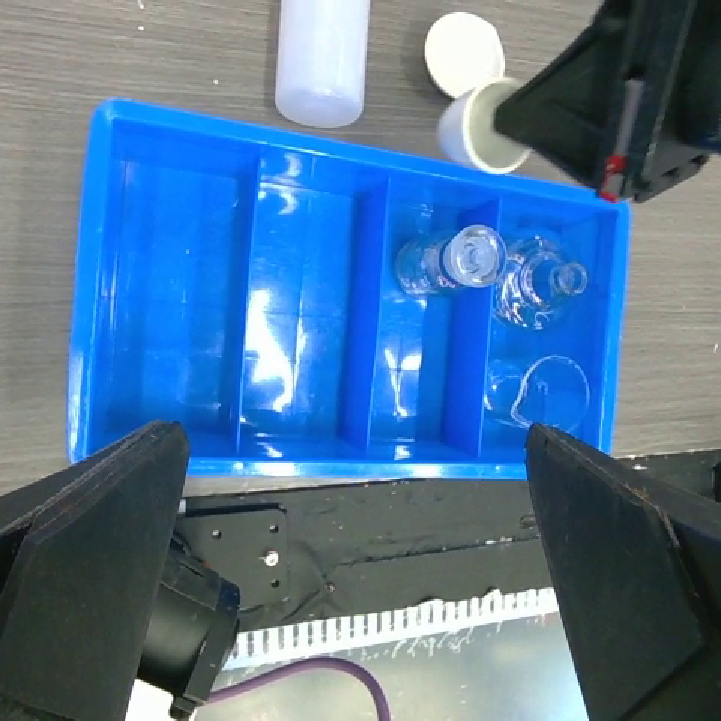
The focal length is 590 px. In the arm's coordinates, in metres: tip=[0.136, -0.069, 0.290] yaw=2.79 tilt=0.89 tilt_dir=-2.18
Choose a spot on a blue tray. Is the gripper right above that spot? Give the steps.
Blue tray: pixel (241, 308)
Where the gripper would land: (242, 379)
Offset right in the picture: about 0.000 m
Offset up in the picture: about 0.047 m
Picture right, in the arm's axes = (cos(yaw), sin(yaw)) = (cos(2.79), sin(2.79)) = (-0.939, 0.344)
Picture up, in the arm's axes = (-sin(yaw), cos(yaw)) = (-0.344, -0.939)
Move = offset right * picture right + offset up * picture up = 0.000 * (-0.939, 0.344) + 0.047 * (-0.344, -0.939) = (-0.016, -0.044) m
Goal = tip + move = (0.136, -0.069) + (-0.016, -0.044) = (0.120, -0.113) m
Length of the move = sqrt((-0.016)^2 + (-0.044)^2) = 0.047 m
Lined up (within 0.02 m)? 0.047 >= 0.02, so no
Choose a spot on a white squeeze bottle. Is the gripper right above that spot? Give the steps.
White squeeze bottle: pixel (322, 59)
Where the gripper would land: (242, 379)
Offset right in the picture: about 0.047 m
Offset up in the picture: about 0.204 m
Picture right, in the arm's axes = (cos(yaw), sin(yaw)) = (cos(2.79), sin(2.79)) = (-0.939, 0.344)
Picture up, in the arm's axes = (-sin(yaw), cos(yaw)) = (-0.344, -0.939)
Move = offset right * picture right + offset up * picture up = 0.047 * (-0.939, 0.344) + 0.204 * (-0.344, -0.939) = (-0.114, -0.175) m
Goal = tip + move = (0.136, -0.069) + (-0.114, -0.175) = (0.022, -0.244) m
Length of the move = sqrt((-0.114)^2 + (-0.175)^2) = 0.209 m
Lined up (within 0.02 m)? 0.209 >= 0.02, so no
